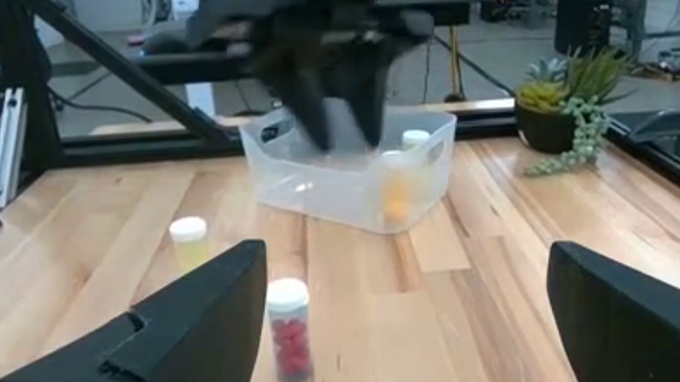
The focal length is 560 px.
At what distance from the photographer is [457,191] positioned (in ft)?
1.978

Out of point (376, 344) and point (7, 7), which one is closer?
point (376, 344)

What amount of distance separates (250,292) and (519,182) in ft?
1.843

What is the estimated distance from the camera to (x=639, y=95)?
3579mm

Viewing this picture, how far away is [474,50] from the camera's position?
4528 millimetres

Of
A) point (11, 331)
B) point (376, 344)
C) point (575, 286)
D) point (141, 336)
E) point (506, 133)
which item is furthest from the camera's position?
point (506, 133)

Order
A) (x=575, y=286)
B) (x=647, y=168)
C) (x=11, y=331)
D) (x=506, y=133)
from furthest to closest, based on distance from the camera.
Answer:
(x=506, y=133)
(x=647, y=168)
(x=11, y=331)
(x=575, y=286)

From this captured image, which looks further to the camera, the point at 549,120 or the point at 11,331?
the point at 549,120

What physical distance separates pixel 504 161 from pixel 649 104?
3.259m

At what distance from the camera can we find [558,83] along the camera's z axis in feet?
2.188

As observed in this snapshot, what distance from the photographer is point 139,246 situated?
0.534 metres

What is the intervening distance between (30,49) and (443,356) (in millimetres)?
596

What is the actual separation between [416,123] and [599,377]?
1.719 feet

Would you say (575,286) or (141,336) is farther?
(575,286)

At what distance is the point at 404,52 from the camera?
0.407 metres

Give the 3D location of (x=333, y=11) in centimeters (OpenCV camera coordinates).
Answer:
(-0.4, -12.0, 36.9)

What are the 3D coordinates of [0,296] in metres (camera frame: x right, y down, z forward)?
(-0.276, 0.086, 0.469)

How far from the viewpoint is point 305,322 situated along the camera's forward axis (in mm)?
349

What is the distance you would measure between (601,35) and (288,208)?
4479 millimetres

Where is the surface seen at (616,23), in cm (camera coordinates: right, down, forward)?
(222.6, -134.8, 435.8)

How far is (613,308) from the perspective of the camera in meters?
0.083

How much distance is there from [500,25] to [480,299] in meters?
5.341

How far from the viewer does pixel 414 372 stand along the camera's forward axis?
359 mm
